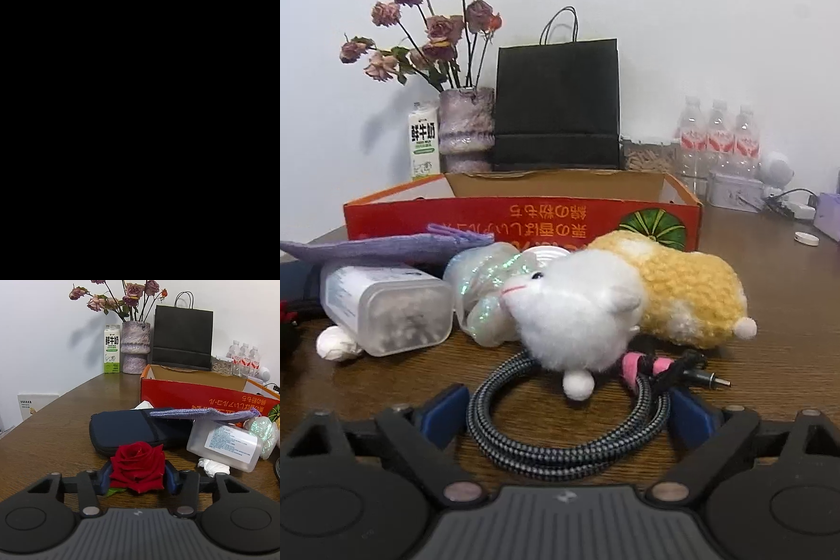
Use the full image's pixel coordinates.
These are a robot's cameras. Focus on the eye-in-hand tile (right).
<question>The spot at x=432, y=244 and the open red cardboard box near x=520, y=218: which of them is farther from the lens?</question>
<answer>The open red cardboard box near x=520, y=218</answer>
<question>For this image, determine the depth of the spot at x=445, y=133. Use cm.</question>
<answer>71.4 cm</answer>
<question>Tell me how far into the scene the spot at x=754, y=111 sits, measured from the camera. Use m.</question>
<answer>0.649 m</answer>
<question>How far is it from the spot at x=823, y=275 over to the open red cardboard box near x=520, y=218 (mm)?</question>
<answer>335 mm</answer>
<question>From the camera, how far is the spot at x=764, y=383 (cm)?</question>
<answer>17.0 cm</answer>
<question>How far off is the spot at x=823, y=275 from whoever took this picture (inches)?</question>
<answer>12.6 in</answer>
